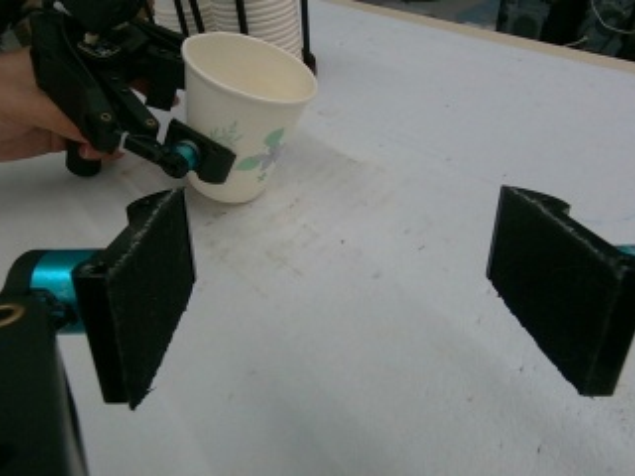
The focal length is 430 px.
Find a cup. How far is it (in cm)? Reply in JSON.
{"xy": [247, 110], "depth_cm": 22.4}
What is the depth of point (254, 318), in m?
0.22
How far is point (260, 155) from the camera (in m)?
0.25
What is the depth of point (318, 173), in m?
0.30
